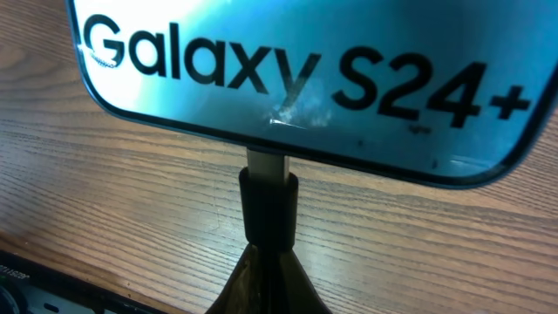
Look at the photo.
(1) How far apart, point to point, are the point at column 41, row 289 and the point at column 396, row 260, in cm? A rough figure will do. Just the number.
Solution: 32
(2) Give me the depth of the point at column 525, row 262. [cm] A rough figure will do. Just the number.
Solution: 22
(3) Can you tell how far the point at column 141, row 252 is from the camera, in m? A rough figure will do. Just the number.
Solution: 0.27
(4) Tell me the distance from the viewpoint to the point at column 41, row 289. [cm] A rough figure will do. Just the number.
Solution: 26
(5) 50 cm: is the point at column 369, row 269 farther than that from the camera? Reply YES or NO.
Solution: NO
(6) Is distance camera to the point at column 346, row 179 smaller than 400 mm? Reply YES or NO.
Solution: YES
